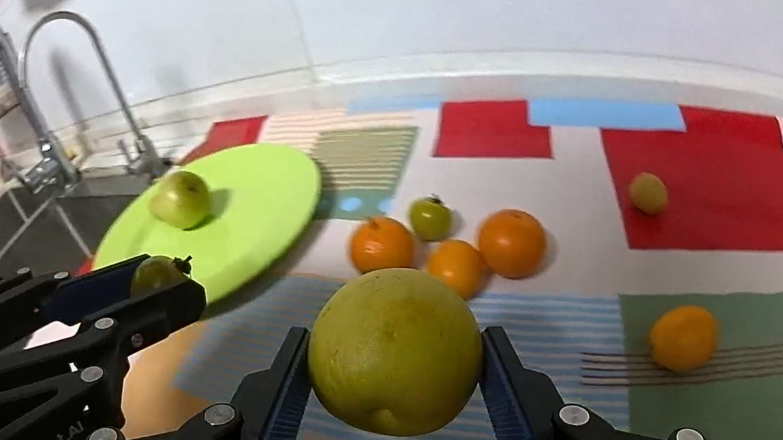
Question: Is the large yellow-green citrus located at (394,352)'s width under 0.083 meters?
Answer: yep

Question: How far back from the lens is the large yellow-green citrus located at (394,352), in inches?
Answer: Maybe 3.7 inches.

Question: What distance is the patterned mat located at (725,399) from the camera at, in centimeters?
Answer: It's about 14.7 centimeters away.

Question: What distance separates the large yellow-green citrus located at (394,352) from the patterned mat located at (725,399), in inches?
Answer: About 7.4 inches.

